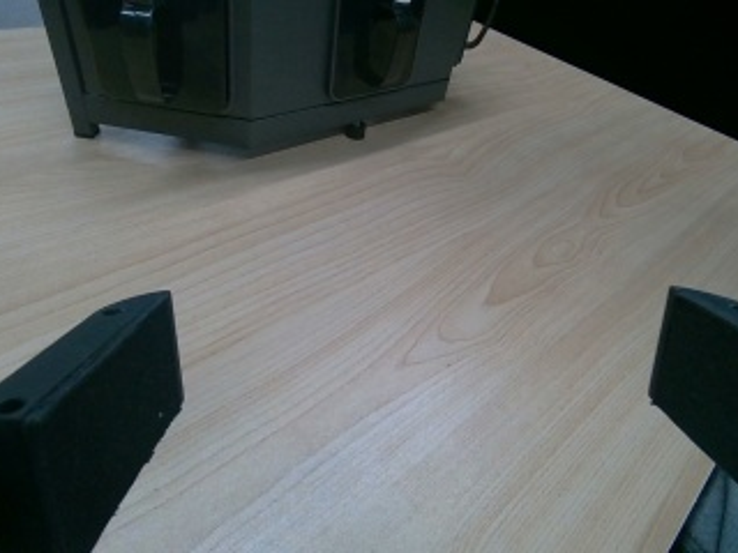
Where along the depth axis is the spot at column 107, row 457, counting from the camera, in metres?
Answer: around 0.070 m
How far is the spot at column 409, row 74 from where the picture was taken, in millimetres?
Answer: around 440 mm
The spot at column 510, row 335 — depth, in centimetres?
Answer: around 29.4 cm
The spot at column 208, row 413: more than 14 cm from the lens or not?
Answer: yes
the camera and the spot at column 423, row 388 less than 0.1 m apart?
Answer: no
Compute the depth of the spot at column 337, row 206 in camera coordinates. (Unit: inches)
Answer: around 14.3 in
